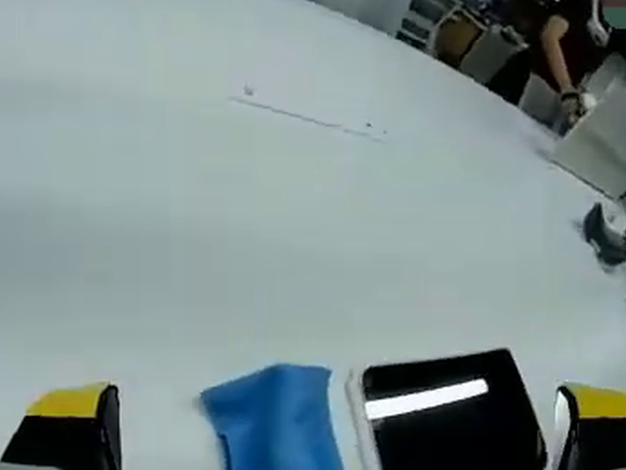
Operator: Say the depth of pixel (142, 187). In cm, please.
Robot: 33.8 cm.
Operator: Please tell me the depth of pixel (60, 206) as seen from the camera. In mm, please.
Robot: 284 mm.
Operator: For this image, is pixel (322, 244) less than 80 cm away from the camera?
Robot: Yes.
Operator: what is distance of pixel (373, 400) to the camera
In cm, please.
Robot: 29.8 cm.
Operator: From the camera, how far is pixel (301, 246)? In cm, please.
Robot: 37.8 cm.
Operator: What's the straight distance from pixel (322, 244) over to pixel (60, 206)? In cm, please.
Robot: 25.8 cm.
